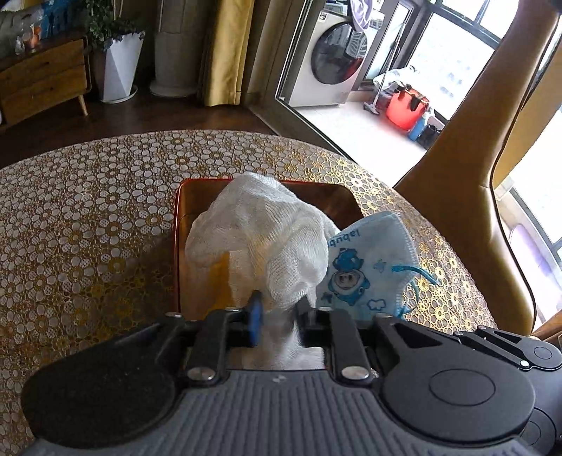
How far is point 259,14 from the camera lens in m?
0.926

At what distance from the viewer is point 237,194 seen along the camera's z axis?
16.1 centimetres

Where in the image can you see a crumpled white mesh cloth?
[267, 231]

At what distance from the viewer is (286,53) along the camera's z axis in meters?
1.093

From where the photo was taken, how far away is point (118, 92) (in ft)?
3.614

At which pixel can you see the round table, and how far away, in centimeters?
(87,210), 25.5 centimeters

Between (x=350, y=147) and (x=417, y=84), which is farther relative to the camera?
(x=417, y=84)

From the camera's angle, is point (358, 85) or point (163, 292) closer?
point (163, 292)

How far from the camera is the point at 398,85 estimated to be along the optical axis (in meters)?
1.802

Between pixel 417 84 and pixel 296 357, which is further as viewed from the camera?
pixel 417 84

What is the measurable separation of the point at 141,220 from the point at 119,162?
0.112 metres

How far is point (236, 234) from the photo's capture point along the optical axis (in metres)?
0.148

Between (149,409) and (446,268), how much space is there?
1.388 ft

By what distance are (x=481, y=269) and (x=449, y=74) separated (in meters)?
2.113

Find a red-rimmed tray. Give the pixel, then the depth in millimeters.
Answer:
(177, 245), 213 millimeters

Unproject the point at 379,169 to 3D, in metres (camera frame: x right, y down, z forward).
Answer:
(0.603, -0.381, 1.456)

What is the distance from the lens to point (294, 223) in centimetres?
14.9

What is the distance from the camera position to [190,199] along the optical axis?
252 millimetres

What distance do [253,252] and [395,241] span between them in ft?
0.415

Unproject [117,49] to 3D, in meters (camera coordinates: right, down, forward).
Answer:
(-0.781, -0.892, 0.857)
